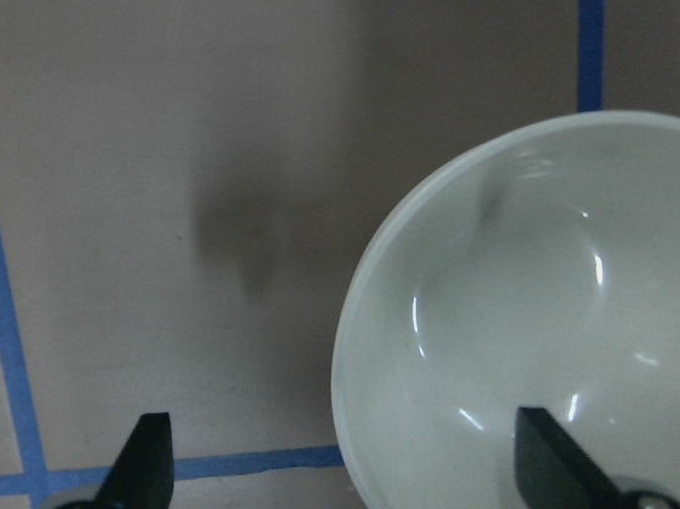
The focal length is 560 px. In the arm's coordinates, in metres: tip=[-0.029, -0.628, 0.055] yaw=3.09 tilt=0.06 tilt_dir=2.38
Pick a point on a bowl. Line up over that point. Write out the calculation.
Bowl: pixel (517, 284)
Going straight down, the gripper lands at: (319, 335)
Offset right in the image: about 0.079 m
Offset up in the image: about 0.020 m
Image right, in the arm's axes = (cos(yaw), sin(yaw)) = (cos(3.09), sin(3.09)) = (-0.999, 0.052)
Image up, in the arm's axes = (-sin(yaw), cos(yaw)) = (-0.052, -0.999)
Move = offset right * image right + offset up * image up = 0.079 * (-0.999, 0.052) + 0.020 * (-0.052, -0.999) = (-0.080, -0.016) m
New position = tip + move = (-0.029, -0.628) + (-0.080, -0.016) = (-0.109, -0.644) m
Length of the move = sqrt((-0.080)^2 + (-0.016)^2) = 0.082 m
Already lined up (within 0.02 m)? 0.082 >= 0.02, so no
